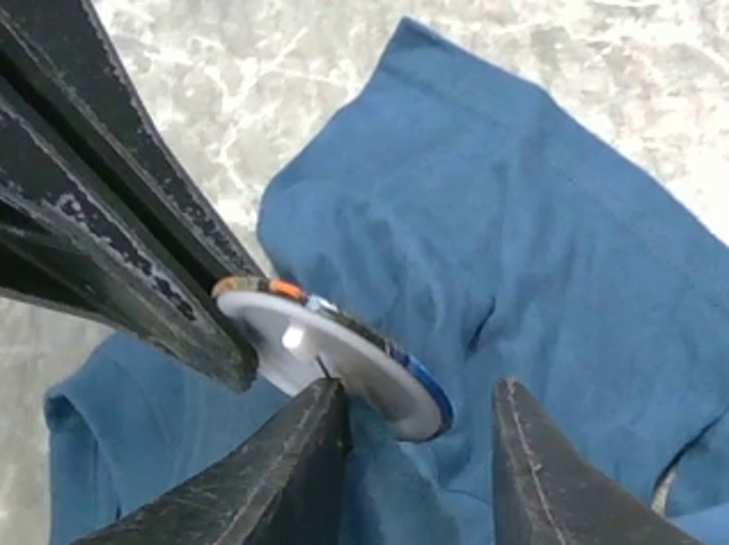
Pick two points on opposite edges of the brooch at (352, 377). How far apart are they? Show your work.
Real span: about 4.3 cm
Edges: (216, 286), (437, 434)
Span in the image = sqrt((437 - 216)^2 + (434 - 286)^2) = 266 px
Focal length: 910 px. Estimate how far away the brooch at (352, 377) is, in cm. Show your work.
Depth = focal length * real span / span in the image = 910 * 4.3 / 266 = 14.7 cm
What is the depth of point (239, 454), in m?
0.11
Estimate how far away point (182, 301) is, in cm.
14.1
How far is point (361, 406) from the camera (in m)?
0.15
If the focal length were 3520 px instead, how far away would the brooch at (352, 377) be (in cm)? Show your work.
Depth = focal length * real span / span in the image = 3520 * 4.3 / 266 = 56.9 cm
